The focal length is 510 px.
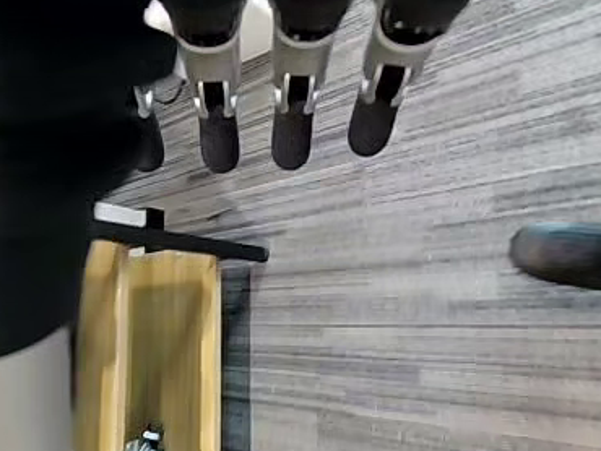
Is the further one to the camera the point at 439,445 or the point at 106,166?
the point at 439,445

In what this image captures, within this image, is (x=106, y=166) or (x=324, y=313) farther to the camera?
(x=324, y=313)

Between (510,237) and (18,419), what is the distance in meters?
0.59

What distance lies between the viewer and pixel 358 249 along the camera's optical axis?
68.4cm

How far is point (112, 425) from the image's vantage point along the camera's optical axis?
515 mm

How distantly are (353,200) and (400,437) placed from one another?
29.8 cm

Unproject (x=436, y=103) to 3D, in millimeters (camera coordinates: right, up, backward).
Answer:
(155, 143, -662)

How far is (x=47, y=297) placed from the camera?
5.6cm

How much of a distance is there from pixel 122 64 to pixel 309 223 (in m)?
0.68

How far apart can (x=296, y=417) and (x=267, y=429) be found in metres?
0.06

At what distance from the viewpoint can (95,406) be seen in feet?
1.70

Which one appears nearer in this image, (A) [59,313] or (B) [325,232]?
(A) [59,313]

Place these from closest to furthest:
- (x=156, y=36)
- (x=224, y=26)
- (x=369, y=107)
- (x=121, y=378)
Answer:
(x=156, y=36)
(x=224, y=26)
(x=369, y=107)
(x=121, y=378)

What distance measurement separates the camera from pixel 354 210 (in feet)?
2.27

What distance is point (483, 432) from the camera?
576 mm

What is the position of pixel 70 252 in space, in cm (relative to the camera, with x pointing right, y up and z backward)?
(-2.8, -0.3, -5.8)

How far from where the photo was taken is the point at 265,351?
2.432 feet

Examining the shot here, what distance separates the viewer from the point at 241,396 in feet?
2.48

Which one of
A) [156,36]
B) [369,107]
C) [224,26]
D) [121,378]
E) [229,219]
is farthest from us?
[229,219]

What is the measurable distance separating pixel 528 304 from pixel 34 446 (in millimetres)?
575

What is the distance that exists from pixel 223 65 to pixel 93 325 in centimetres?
47.2

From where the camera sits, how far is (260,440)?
2.375 ft

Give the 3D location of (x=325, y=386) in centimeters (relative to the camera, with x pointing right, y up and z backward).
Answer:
(3.4, -21.6, -67.8)
